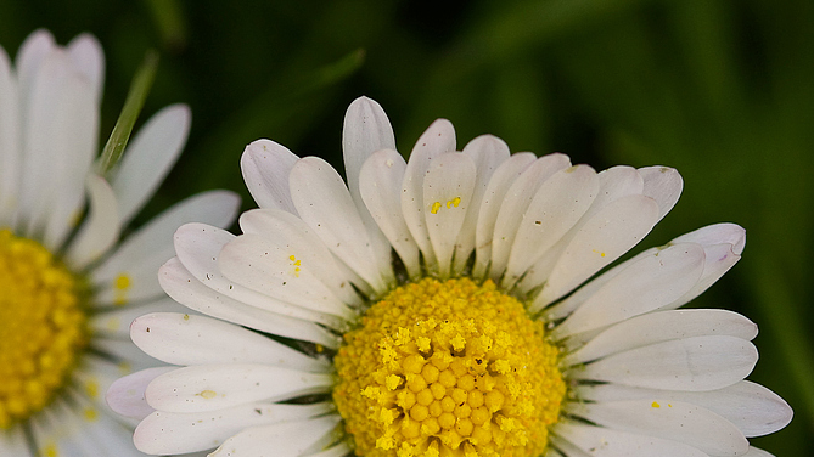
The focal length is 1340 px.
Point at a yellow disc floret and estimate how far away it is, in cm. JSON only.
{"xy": [448, 385], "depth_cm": 4.6}
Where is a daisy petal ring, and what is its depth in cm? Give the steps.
Location: (445, 405)
Edges: (119, 410), (781, 400)
Span in pixels = √((781 - 119)² + (410 - 400)²) = 662 px
True span ≈ 2.3 cm
Distance = focal length · true span / span in pixels = 1340 · 2.3 / 662 = 4.7 cm
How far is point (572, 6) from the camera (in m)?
0.06
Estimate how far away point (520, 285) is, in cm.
4.7
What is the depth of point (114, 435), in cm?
5.2
